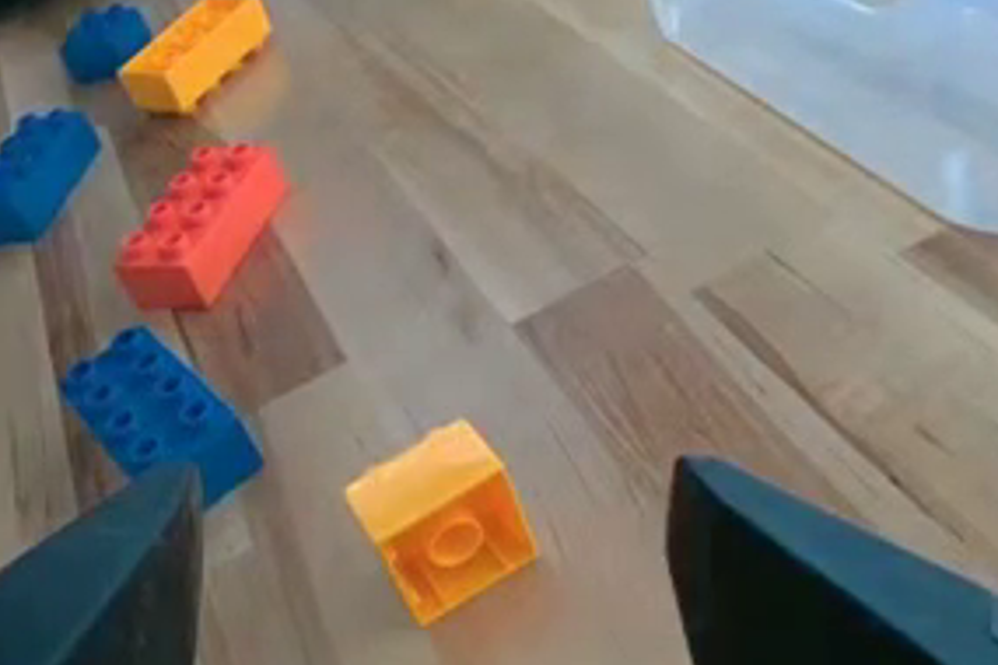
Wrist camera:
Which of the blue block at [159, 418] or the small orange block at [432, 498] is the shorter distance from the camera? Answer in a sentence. The small orange block is the nearer one.
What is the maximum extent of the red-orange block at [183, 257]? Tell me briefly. Estimated 0.071 metres.
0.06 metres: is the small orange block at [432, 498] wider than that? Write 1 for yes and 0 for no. 0
